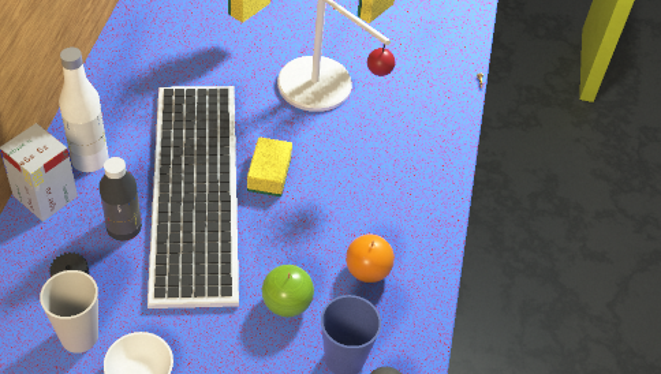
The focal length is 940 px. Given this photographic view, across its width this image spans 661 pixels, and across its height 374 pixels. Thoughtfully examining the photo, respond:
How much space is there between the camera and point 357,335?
4.329 ft

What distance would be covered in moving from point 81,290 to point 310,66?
60.6 centimetres

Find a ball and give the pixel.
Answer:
(381, 62)

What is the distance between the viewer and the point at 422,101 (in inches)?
64.84

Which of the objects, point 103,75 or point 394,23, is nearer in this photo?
point 103,75

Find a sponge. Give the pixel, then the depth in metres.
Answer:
(269, 167), 1.481 metres

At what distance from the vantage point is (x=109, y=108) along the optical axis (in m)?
1.58

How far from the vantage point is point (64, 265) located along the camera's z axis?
4.449 feet

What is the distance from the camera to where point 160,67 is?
5.428 feet

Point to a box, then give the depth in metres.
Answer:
[38, 171], 1.350 metres

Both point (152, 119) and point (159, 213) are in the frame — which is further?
point (152, 119)

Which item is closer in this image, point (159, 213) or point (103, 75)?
point (159, 213)

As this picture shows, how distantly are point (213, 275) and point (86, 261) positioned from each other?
186mm

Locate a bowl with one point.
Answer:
(138, 363)

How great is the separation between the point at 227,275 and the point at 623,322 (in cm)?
138.3

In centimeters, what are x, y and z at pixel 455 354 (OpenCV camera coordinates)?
(30.1, 40.4, 232.8)

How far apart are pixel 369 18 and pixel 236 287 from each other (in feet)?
1.66

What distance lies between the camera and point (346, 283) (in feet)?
4.60

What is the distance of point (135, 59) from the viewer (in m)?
1.66

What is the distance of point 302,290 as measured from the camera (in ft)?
4.32

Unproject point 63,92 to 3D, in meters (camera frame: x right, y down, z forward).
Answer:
(-0.396, -0.140, 1.379)
